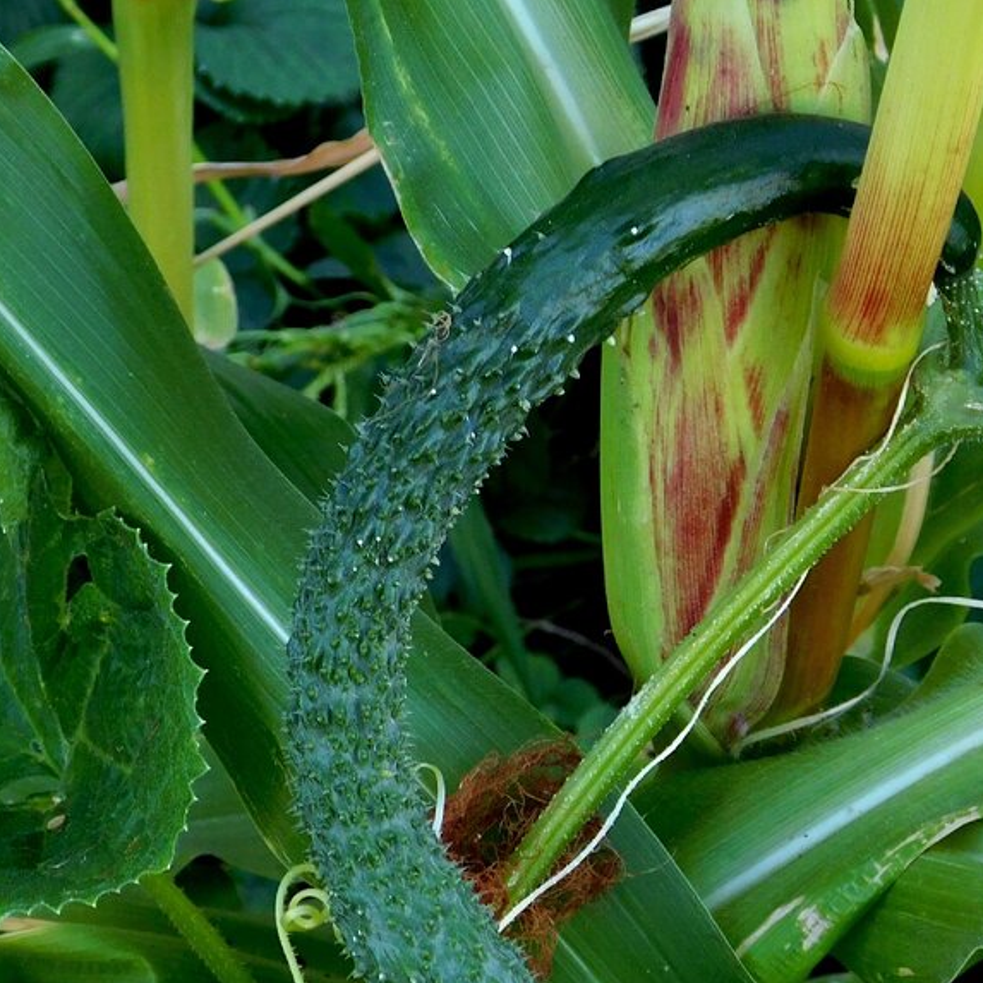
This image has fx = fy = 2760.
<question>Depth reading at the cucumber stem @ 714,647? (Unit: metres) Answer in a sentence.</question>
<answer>The image puts the cucumber stem @ 714,647 at a depth of 0.694 meters.</answer>
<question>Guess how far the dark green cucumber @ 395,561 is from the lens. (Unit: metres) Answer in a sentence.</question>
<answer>The camera sees the dark green cucumber @ 395,561 at a depth of 0.662 meters.</answer>
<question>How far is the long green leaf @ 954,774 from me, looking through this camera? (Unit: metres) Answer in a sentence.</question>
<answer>The long green leaf @ 954,774 has a depth from the camera of 0.764 meters.</answer>
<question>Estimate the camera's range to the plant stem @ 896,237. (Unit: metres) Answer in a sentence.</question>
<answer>Measured from the camera, the plant stem @ 896,237 is 0.699 meters away.</answer>
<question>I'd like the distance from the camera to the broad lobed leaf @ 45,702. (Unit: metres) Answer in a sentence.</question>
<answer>The broad lobed leaf @ 45,702 lies at roughly 0.750 meters from the camera.</answer>
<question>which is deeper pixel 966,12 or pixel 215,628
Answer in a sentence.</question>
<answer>Out of pixel 966,12 and pixel 215,628, the one further from the camera is pixel 215,628.</answer>
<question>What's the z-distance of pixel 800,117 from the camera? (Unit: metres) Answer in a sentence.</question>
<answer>From the viewpoint of this photo, pixel 800,117 is 0.714 meters away.</answer>
